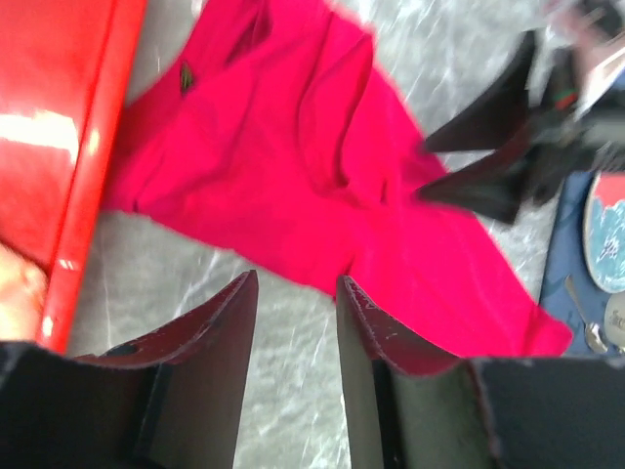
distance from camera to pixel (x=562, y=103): 22.5 cm.
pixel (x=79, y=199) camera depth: 19.0 cm.
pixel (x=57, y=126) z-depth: 24.3 cm.
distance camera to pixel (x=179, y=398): 6.5 cm.
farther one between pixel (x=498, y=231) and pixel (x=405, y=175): Pixel (x=498, y=231).
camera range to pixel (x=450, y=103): 40.1 cm.
